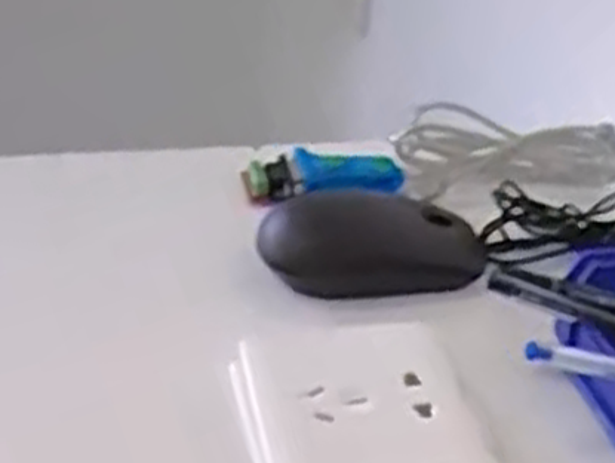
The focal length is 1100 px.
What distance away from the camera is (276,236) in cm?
51.6

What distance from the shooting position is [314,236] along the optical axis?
516 mm

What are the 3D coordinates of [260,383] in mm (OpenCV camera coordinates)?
(-18, 59, 426)

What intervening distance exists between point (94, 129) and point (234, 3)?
133mm

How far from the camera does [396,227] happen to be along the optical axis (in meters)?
0.524

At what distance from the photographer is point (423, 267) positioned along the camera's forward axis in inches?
20.60

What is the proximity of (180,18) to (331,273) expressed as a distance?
13.3 cm

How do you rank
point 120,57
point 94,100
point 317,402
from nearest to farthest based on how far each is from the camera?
point 317,402, point 120,57, point 94,100

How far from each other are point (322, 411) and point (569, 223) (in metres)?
0.204

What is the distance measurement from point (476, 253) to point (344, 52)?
0.173 m

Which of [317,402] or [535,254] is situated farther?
[535,254]

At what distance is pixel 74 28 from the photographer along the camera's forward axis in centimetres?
45.7

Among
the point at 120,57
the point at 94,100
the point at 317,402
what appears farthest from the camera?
the point at 94,100

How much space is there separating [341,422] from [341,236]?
129 millimetres

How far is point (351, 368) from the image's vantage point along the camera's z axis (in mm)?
421

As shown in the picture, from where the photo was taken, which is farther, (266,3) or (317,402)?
(266,3)

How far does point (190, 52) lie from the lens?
53.3 centimetres

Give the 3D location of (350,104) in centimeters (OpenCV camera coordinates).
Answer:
(2.7, -7.9, 68.8)

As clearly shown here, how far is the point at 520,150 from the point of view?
59.7 centimetres

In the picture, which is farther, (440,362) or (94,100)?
(94,100)

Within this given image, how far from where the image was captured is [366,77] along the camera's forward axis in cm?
69.2

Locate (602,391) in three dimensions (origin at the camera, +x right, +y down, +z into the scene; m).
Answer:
(0.117, 0.063, 0.433)

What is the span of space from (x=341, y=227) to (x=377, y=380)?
0.382ft
